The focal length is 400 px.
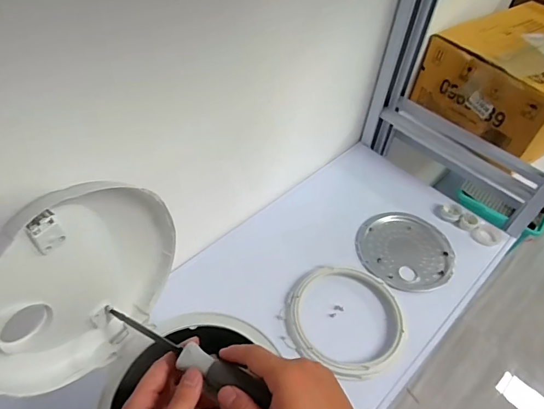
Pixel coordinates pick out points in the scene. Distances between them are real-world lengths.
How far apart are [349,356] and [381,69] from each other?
23.35 inches

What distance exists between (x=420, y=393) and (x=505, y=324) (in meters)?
0.669

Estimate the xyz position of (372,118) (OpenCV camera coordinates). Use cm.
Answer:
(24.3, -20.6, 97.3)

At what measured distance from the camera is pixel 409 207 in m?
0.880

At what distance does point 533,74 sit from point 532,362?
1.426 m

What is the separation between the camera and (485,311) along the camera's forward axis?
1989 millimetres

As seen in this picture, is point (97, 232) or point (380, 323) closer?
point (97, 232)

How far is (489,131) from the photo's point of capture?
92.3 centimetres

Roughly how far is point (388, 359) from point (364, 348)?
58 millimetres

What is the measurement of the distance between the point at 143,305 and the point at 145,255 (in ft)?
0.203

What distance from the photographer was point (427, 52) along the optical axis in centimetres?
102.9

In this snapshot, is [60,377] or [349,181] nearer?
[60,377]

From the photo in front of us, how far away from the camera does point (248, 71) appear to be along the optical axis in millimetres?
815

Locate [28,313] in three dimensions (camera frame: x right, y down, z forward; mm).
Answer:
(-214, 96, 355)

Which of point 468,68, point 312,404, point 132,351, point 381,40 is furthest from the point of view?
point 468,68

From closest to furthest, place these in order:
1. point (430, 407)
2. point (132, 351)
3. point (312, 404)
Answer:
point (312, 404), point (132, 351), point (430, 407)

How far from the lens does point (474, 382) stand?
1537 millimetres

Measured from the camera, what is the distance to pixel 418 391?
1.574 meters

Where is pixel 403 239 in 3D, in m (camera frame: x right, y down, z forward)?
(0.268, 0.071, 0.823)

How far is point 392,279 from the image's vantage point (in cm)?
75.0

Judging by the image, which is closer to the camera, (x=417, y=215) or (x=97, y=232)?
(x=97, y=232)

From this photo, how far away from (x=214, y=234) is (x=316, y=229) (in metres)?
0.214

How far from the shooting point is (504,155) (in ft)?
2.828
